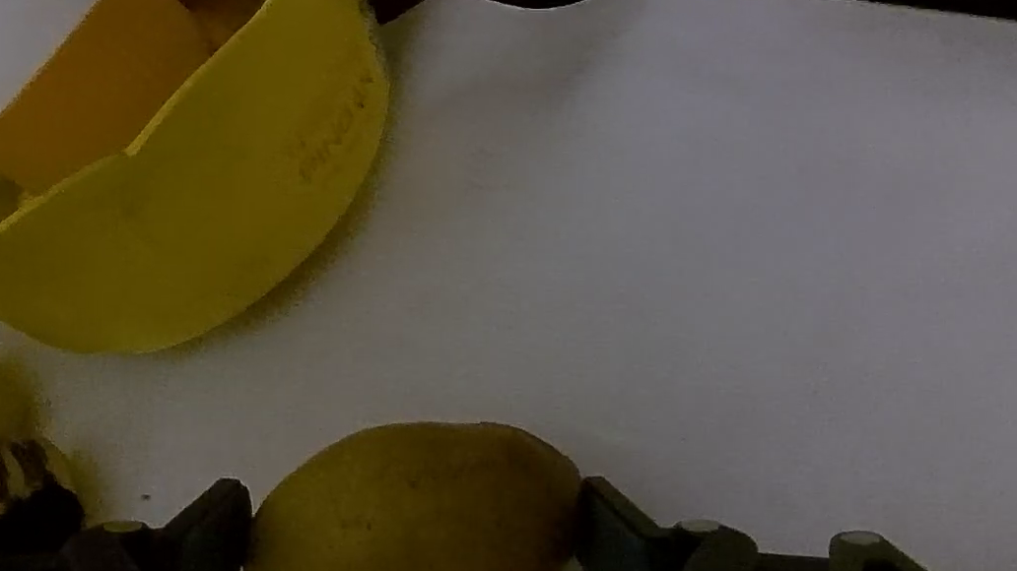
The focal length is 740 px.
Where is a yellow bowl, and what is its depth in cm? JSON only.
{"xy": [169, 236], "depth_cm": 18.3}
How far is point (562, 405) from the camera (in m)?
0.18
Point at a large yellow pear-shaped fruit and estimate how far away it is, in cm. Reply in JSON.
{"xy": [405, 547], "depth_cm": 11.6}
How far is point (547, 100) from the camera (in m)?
0.24
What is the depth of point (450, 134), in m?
0.25
